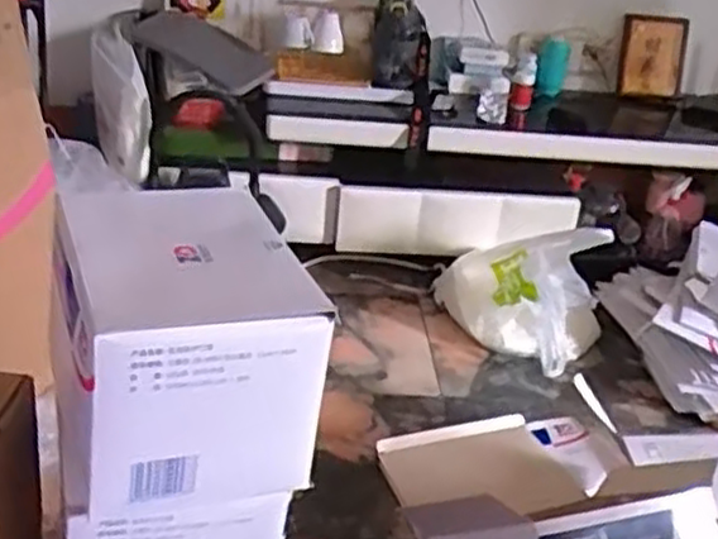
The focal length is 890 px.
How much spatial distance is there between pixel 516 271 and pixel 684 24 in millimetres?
900

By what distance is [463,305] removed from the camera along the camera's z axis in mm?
1942

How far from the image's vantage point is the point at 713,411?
1.746 m

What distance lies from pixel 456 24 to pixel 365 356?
3.491ft

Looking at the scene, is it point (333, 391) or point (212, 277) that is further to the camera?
point (333, 391)

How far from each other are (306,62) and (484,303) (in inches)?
26.73

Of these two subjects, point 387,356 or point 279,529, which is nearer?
point 279,529

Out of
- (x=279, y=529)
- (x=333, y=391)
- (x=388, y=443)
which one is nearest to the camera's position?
(x=279, y=529)

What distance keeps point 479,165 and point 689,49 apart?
0.713 metres

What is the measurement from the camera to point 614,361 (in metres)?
1.913

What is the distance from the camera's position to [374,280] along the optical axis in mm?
2083

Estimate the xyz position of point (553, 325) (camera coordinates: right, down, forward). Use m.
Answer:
(0.395, 0.114, 1.812)

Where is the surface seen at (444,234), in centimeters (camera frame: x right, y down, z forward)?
(19.8, -8.1, 205.6)

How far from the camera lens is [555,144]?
1994 mm

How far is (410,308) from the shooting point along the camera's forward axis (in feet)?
6.637

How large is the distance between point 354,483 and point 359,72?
96.2 centimetres

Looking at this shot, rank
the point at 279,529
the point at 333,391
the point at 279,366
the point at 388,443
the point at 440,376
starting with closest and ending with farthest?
the point at 279,366 < the point at 279,529 < the point at 388,443 < the point at 333,391 < the point at 440,376

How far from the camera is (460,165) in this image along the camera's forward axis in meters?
2.016

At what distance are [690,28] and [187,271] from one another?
188.0 centimetres

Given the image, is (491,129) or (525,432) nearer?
(525,432)

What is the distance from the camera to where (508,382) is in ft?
5.983

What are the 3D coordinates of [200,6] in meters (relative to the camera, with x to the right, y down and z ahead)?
(-0.380, -0.629, 2.114)

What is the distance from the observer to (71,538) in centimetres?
73.4
